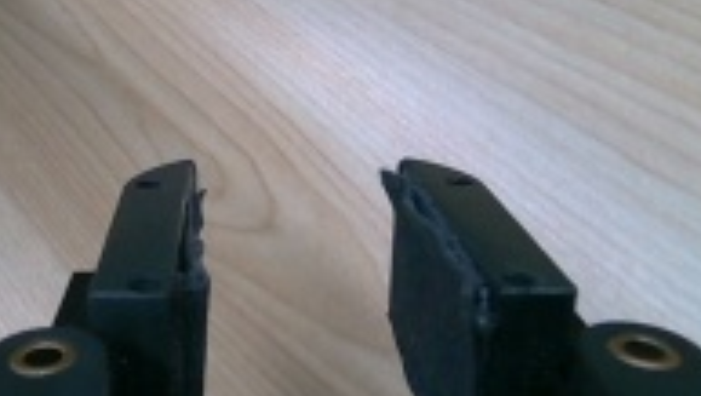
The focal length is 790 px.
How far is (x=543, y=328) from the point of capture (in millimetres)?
75

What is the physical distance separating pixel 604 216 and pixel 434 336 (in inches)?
3.10

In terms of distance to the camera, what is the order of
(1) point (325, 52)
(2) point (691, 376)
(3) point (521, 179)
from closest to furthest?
(2) point (691, 376) → (3) point (521, 179) → (1) point (325, 52)

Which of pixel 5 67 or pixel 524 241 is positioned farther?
pixel 5 67

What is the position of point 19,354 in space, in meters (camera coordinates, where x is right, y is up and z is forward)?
(-0.029, -0.014, 0.066)

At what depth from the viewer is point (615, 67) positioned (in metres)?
0.171

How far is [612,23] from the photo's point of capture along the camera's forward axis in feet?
0.581

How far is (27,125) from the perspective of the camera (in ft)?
0.594

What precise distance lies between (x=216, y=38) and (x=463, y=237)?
0.121 meters

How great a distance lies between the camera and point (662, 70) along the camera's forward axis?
170 millimetres

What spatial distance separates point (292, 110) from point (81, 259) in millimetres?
56

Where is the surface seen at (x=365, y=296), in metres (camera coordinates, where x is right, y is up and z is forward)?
(0.002, -0.018, 0.151)

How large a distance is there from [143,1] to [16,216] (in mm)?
66

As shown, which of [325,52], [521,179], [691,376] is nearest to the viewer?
[691,376]

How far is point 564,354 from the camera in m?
0.077

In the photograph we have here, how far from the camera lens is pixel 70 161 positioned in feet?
0.571

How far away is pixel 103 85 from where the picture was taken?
185mm

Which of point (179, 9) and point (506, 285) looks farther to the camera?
point (179, 9)

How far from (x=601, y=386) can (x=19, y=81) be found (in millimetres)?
164

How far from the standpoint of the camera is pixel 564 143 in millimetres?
164

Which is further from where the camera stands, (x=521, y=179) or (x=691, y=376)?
(x=521, y=179)

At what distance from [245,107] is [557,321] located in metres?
0.114

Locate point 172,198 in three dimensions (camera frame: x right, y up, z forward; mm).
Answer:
(-21, 0, 91)
